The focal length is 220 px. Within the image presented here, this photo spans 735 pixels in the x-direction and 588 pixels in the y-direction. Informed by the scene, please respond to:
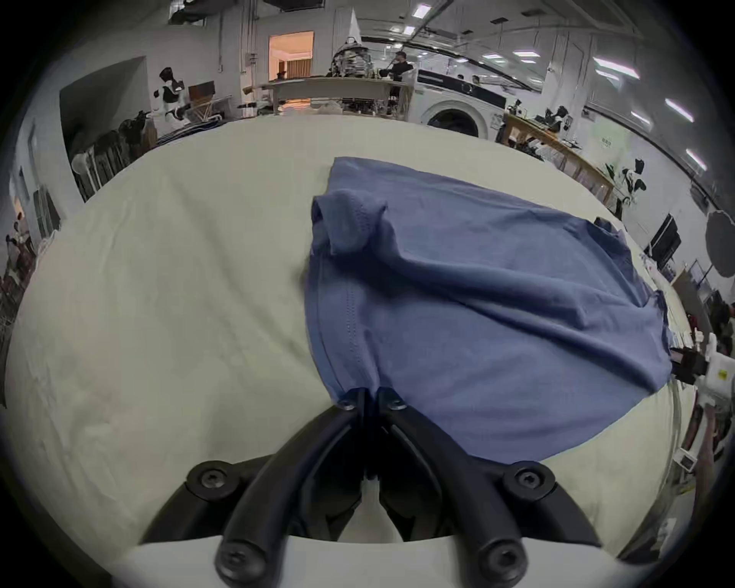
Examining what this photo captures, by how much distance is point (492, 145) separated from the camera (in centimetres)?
61.4

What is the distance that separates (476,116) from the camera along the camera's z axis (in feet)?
3.00

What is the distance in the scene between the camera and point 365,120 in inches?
21.14

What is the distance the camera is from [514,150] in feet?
2.21

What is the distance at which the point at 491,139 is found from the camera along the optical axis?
103.0 centimetres

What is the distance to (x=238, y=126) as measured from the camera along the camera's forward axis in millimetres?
460

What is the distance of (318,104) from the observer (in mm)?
1260

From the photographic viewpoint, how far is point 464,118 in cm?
95.7
